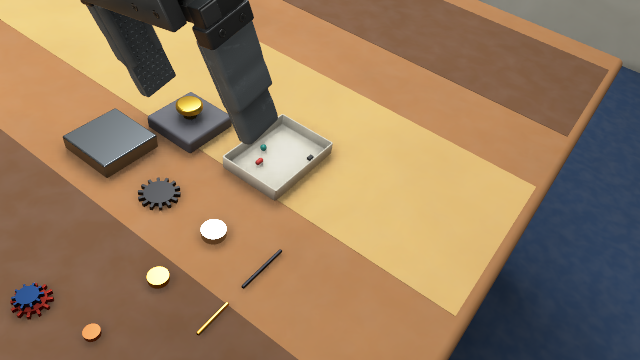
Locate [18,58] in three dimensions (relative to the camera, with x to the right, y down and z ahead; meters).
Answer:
(-0.556, -0.224, 0.964)

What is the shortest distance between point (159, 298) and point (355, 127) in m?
0.458

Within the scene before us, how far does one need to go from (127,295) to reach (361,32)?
2.572ft

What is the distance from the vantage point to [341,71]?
1062mm

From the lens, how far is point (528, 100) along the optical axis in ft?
3.506

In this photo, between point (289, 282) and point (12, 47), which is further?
point (12, 47)

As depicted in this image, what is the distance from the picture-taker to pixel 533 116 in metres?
1.031

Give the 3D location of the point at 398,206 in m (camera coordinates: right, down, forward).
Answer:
(0.123, 0.041, 0.818)

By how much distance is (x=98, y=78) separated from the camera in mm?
950

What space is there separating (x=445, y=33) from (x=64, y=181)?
2.882 ft

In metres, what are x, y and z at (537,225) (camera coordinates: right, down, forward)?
(0.777, 0.163, 1.869)

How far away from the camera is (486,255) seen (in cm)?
77.0

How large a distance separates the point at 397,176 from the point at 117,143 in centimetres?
44.6

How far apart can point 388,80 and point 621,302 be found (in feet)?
3.903

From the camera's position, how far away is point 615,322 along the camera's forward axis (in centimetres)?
161.9

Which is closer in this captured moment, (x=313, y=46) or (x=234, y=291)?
(x=234, y=291)

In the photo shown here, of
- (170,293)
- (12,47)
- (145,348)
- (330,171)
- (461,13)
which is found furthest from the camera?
(461,13)

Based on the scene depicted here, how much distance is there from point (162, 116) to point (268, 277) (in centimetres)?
34.4

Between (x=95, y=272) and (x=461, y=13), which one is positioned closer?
(x=95, y=272)

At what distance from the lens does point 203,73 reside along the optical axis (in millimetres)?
999

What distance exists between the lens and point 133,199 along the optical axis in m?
0.765

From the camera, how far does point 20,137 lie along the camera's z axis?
0.825m

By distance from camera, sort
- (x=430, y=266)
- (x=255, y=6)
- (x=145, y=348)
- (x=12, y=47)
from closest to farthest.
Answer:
(x=145, y=348)
(x=430, y=266)
(x=12, y=47)
(x=255, y=6)
